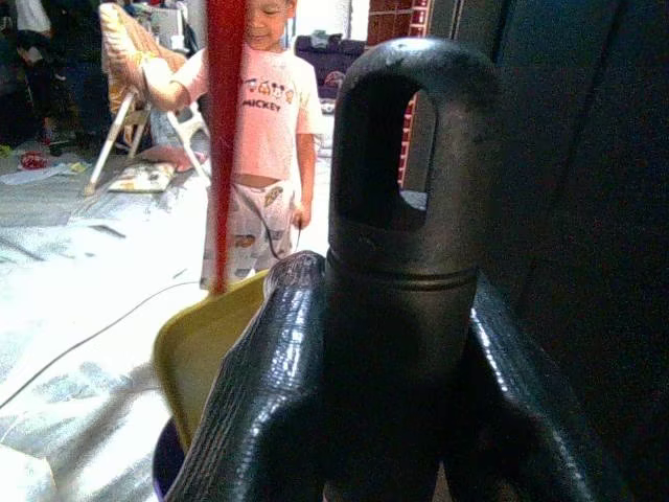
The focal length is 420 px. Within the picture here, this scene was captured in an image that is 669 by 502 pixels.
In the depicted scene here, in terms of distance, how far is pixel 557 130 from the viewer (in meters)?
0.584

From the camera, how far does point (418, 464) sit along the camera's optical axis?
2.78 inches

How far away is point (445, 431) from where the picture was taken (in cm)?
6.9

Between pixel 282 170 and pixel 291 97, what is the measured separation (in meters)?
0.168

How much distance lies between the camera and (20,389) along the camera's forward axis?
1.067 meters

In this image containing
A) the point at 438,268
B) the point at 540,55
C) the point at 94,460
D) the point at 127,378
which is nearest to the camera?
the point at 438,268

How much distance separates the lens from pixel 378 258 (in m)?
0.060

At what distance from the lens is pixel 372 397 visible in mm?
68

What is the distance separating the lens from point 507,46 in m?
0.562

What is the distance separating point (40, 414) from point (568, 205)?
1186 mm

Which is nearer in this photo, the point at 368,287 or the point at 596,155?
the point at 368,287

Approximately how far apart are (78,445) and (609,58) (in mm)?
1197

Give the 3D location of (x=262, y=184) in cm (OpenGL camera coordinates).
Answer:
(-16.4, 14.5, -98.9)

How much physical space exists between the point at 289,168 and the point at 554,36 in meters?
0.617

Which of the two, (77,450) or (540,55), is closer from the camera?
(540,55)

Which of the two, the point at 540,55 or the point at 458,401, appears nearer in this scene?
the point at 458,401

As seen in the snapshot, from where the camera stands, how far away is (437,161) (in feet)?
0.199

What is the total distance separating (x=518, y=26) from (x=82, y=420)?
115.9 centimetres

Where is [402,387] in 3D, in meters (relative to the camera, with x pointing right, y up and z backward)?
(0.011, -0.022, -0.067)

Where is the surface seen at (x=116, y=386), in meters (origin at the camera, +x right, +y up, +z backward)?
(-0.554, -0.354, -1.091)

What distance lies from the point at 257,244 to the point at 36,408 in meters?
0.650

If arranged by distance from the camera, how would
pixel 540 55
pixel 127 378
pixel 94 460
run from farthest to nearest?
pixel 127 378 > pixel 94 460 > pixel 540 55

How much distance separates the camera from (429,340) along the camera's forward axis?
6.3 cm
